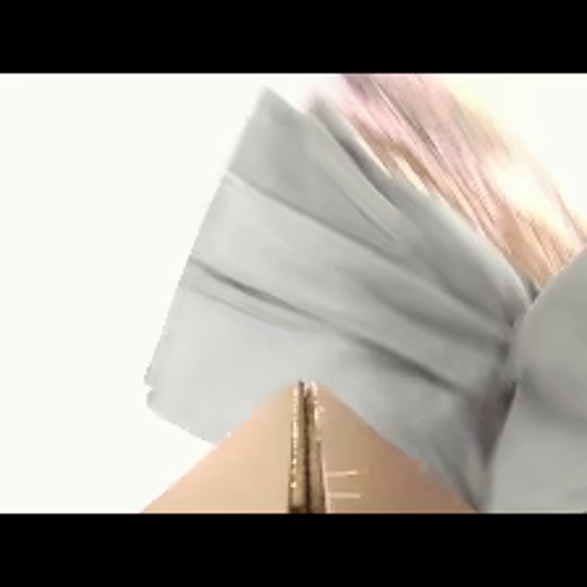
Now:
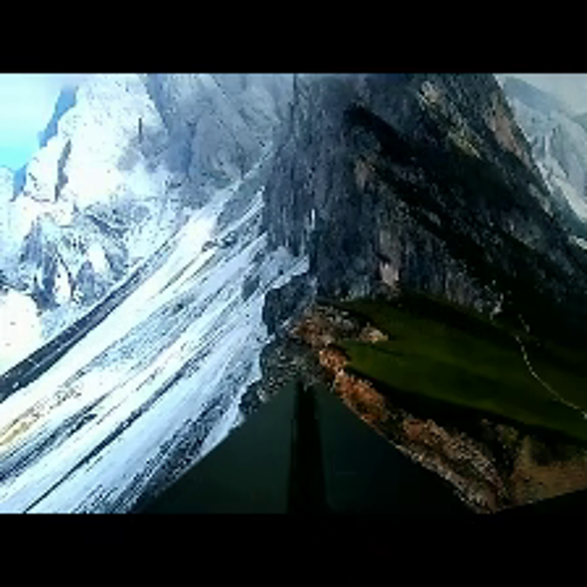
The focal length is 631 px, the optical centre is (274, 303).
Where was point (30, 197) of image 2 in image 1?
out of view
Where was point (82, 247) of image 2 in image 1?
out of view
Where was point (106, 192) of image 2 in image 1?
out of view
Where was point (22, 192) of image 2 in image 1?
out of view
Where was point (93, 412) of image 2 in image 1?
out of view
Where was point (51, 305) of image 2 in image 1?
out of view
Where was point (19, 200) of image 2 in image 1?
out of view
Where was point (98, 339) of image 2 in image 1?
out of view
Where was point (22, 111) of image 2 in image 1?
out of view
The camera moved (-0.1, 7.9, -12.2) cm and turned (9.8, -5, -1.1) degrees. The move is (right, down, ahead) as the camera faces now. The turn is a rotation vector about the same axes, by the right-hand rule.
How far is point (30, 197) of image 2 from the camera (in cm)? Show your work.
In image 1: out of view, so can't triangulate
Depth by eye ≈ 49.0 cm
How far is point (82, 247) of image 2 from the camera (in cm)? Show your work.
In image 1: out of view, so can't triangulate
Depth by eye ≈ 49.7 cm
